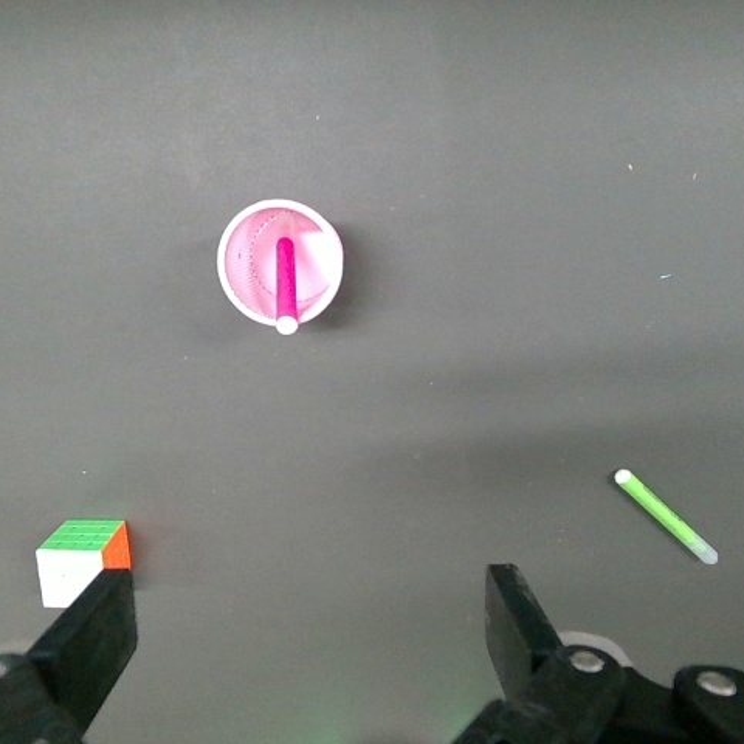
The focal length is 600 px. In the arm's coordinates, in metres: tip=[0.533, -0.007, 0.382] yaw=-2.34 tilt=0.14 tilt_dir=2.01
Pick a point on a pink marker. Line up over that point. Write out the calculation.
Pink marker: at (285, 247)
Spot straight below the gripper: (360, 355)
Offset right in the image ≈ -0.055 m
Offset up in the image ≈ 0.097 m
Image right, in the arm's axes = (cos(yaw), sin(yaw)) = (cos(-2.34), sin(-2.34)) = (-0.696, -0.718)
Image up, in the arm's axes = (-sin(yaw), cos(yaw)) = (0.718, -0.696)
Move = offset right × image right + offset up × image up = -0.055 × (-0.696, -0.718) + 0.097 × (0.718, -0.696) = (0.108, -0.028) m
New position = tip + move = (0.533, -0.007) + (0.108, -0.028) = (0.641, -0.035) m
Distance to move = √(0.108² + (-0.028)²) = 0.112 m
Lined up before the move (within 0.02 m)? 0.112 ≥ 0.02, so no
